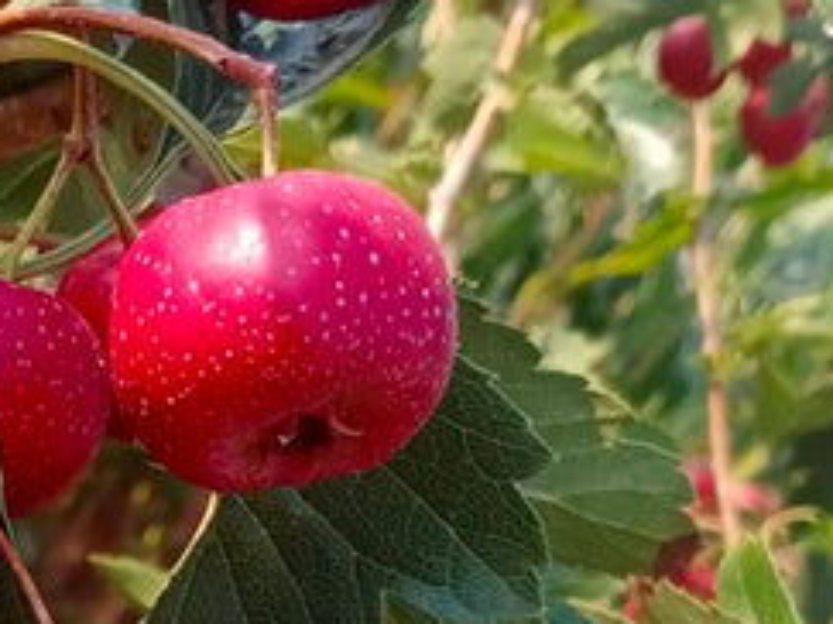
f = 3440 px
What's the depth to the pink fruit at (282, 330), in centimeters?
Approx. 26.2 cm.
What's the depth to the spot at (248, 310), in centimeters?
Approx. 26.3 cm.
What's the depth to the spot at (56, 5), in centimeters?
Approx. 27.5 cm.
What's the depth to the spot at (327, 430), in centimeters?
Approx. 27.2 cm.
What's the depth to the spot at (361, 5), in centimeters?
Approx. 31.0 cm.
